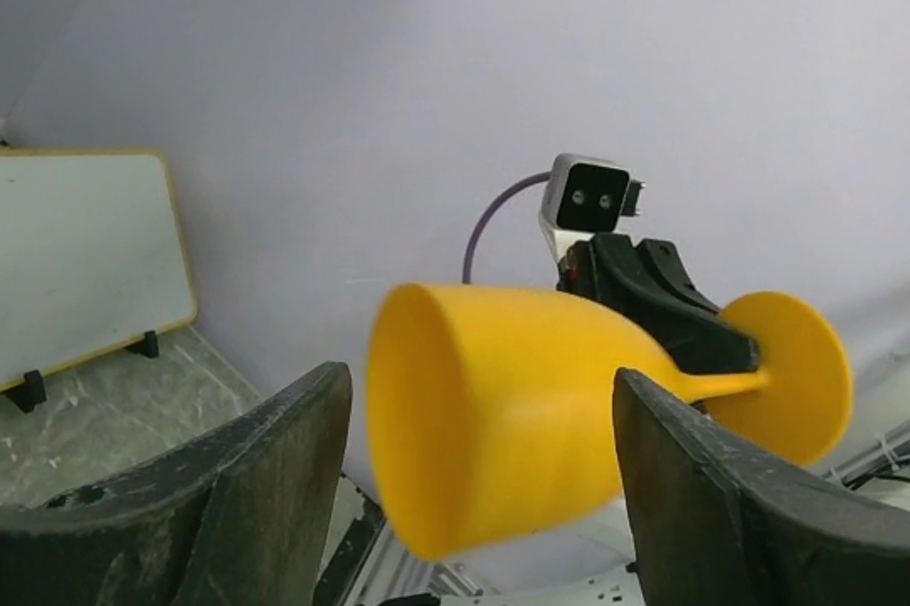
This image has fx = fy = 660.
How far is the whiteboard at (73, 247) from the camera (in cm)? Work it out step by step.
Actual span ~ 21.6 cm
Endpoints: (73, 152), (73, 364)
Apparent span = 364 - 152 = 212 px
Distance = focal length * actual span / apparent span = 660 * 21.6 / 212 = 67.2 cm
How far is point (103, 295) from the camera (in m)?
0.69
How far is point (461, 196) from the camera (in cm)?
77.8
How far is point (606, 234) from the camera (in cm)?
36.5
